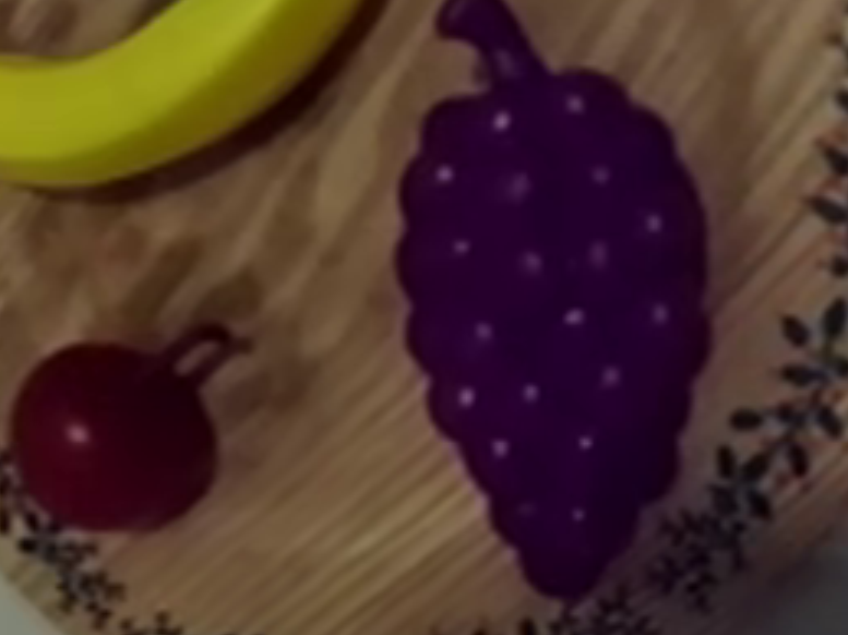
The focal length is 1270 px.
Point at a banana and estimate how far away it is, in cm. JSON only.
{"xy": [76, 122], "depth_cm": 31.5}
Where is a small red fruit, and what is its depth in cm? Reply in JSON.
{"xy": [112, 433], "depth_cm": 32.1}
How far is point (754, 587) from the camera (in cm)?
29.0
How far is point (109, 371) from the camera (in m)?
0.326
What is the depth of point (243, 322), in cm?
34.6
